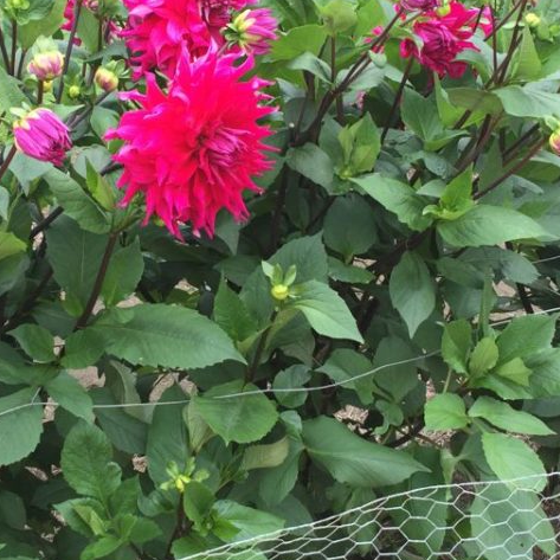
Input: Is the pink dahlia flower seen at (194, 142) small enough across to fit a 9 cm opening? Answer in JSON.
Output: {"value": false}
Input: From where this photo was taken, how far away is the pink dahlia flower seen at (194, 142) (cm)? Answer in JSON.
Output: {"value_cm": 195}
